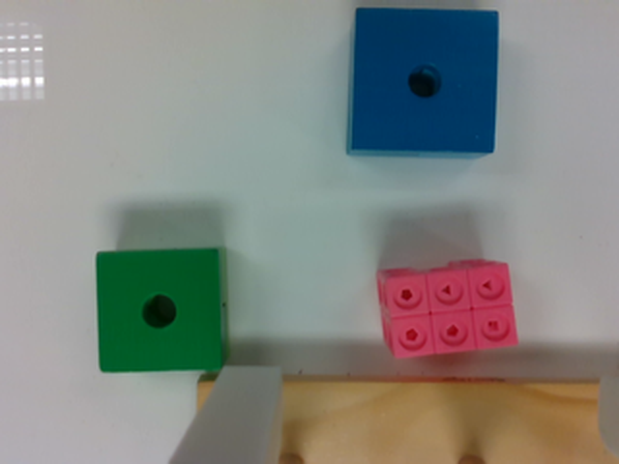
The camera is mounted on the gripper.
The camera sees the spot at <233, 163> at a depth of 32 cm.
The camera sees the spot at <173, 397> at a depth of 32 cm.
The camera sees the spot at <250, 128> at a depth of 32 cm.
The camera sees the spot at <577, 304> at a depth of 32 cm.
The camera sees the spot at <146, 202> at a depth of 32 cm.
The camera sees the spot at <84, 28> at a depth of 32 cm.
